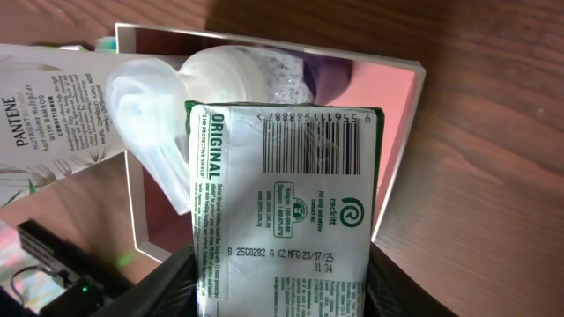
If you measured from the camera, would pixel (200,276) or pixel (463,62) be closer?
pixel (200,276)
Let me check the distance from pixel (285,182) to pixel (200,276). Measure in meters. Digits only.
0.035
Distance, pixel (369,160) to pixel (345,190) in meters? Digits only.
0.010
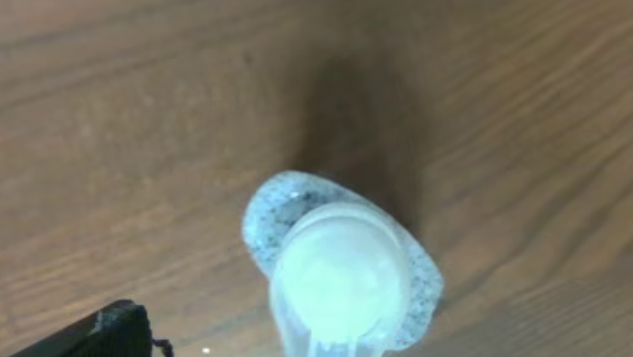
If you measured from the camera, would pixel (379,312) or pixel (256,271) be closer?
pixel (379,312)
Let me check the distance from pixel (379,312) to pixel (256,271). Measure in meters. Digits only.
0.140
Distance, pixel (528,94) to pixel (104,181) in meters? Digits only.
0.234
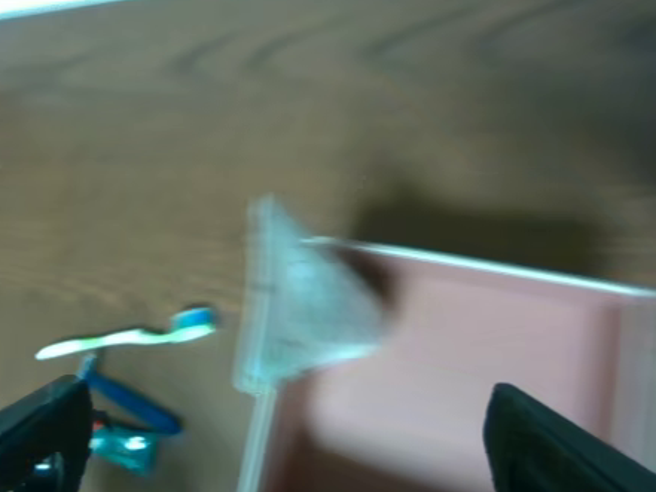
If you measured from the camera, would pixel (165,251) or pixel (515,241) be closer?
pixel (515,241)
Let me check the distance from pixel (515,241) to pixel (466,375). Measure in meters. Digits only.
0.105
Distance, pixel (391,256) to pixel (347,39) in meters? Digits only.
0.237
